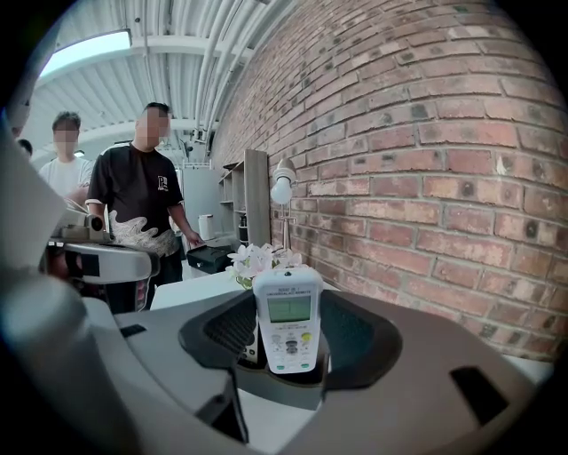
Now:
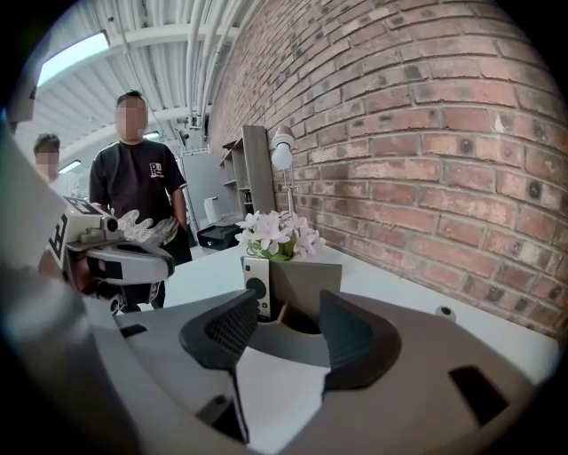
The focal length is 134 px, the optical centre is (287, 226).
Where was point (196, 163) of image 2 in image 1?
[196, 177]
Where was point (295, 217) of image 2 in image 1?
[290, 253]
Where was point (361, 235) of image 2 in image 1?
[356, 272]
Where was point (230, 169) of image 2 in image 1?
[228, 188]
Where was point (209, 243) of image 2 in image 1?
[198, 265]
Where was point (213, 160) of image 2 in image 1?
[213, 177]
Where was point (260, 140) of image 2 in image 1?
[261, 166]
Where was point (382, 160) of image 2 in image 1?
[381, 200]
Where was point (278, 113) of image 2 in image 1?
[281, 140]
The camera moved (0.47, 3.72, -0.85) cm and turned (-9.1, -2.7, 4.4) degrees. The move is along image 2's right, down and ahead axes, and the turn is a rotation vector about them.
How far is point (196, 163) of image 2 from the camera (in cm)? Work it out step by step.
Same point in image 1: (196, 177)
Lens distortion: too large to triangulate
Estimated depth ≈ 142.9 cm
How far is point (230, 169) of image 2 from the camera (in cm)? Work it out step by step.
Same point in image 1: (228, 188)
Lens distortion: too large to triangulate
Estimated depth ≈ 105.5 cm
